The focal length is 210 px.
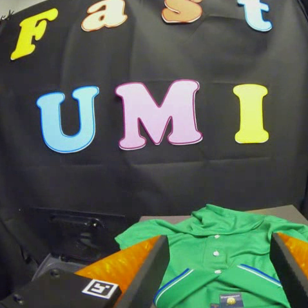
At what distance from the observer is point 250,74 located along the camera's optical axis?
800 millimetres

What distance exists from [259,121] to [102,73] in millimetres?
733

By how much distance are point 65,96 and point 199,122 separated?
2.037ft

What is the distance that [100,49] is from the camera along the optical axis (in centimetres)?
83.4

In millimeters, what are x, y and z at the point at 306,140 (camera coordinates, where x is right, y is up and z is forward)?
(709, 71, 800)

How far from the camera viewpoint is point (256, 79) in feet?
2.615

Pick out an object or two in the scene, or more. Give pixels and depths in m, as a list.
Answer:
- green shirt [218, 269]: 0.252 m

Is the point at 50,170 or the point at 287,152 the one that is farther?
the point at 50,170

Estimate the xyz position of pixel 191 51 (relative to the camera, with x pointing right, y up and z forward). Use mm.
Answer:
(133, 511, 810)

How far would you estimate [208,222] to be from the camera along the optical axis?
382 mm

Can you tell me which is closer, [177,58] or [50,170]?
[177,58]

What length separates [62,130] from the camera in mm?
900

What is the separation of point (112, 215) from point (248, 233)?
1.158 feet

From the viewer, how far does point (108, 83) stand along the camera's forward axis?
85.8cm

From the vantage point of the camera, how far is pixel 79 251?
556mm

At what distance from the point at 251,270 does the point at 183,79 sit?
817 millimetres

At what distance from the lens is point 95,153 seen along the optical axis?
0.905m

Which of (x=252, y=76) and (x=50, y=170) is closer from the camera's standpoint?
(x=252, y=76)
